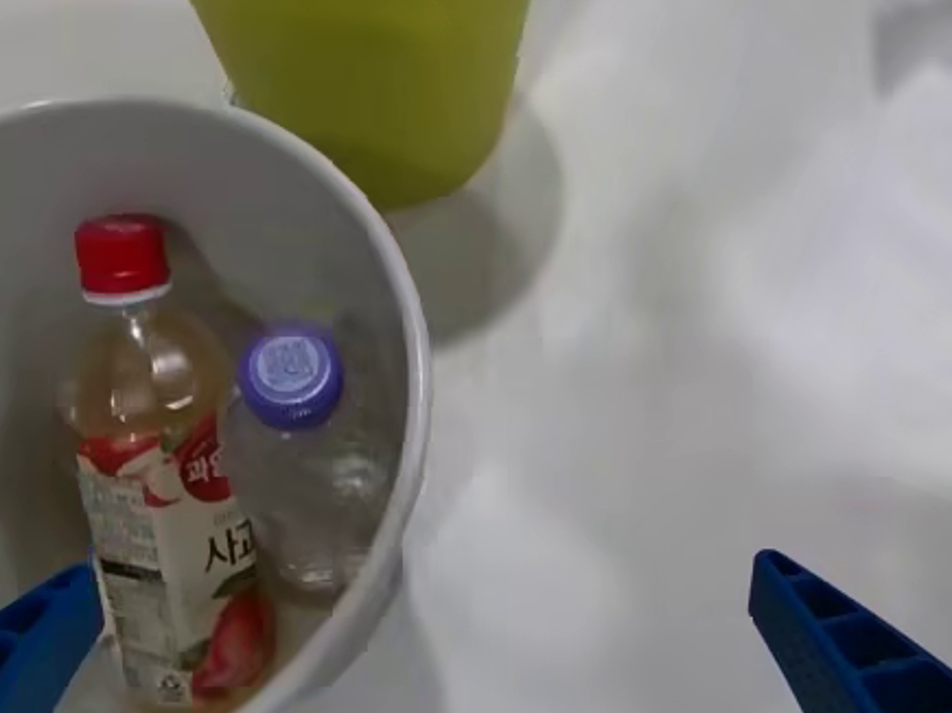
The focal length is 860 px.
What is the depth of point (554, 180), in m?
0.524
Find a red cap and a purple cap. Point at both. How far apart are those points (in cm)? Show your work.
Red cap: pixel (110, 256), depth ≈ 29.9 cm
Purple cap: pixel (294, 372), depth ≈ 25.7 cm
Difference in the image plane ≈ 8.1 cm
Depth difference = 29.9 − 25.7 = 4.2 cm
Total distance = √(difference in the image plane² + depth difference²) = √(8.1² + 4.2²) = 9.1 cm
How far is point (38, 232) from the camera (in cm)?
30.2
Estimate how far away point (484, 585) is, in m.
0.428
